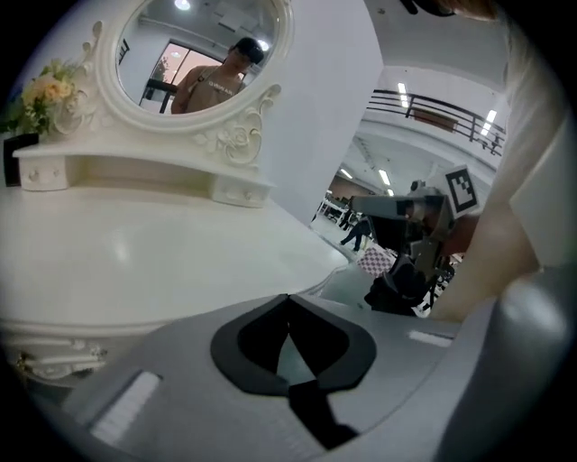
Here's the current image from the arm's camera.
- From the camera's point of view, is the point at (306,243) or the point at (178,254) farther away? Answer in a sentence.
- Of the pair the point at (178,254) and the point at (306,243), the one farther out is the point at (306,243).
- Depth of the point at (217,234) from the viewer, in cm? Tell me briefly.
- The scene depth at the point at (217,234) is 25.0 centimeters.
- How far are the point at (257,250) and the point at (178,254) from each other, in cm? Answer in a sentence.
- The point at (178,254) lies at a distance from the point at (257,250) of about 14.1 centimeters.
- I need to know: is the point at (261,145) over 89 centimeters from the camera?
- no
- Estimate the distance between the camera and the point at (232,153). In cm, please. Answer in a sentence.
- In this image, the depth of the point at (232,153) is roughly 39.9 centimeters.
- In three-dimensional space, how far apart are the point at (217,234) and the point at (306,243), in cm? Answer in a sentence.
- The point at (217,234) and the point at (306,243) are 25.2 centimeters apart.
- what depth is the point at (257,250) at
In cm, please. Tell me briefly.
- The point at (257,250) is at a depth of 26.4 centimeters.
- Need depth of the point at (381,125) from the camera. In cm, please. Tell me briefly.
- The scene depth at the point at (381,125) is 217.2 centimeters.
